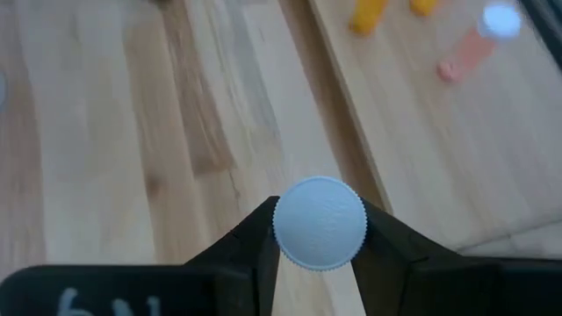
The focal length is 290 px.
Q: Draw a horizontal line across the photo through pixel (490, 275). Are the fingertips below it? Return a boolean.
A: False.
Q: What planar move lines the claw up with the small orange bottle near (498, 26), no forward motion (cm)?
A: Right by 13.8 cm; up by 7.3 cm.
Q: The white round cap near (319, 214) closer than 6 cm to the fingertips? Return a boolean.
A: True
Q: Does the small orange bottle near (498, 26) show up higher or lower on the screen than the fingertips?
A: Higher.
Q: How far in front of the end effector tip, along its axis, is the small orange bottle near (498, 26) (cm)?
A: 11.9 cm.
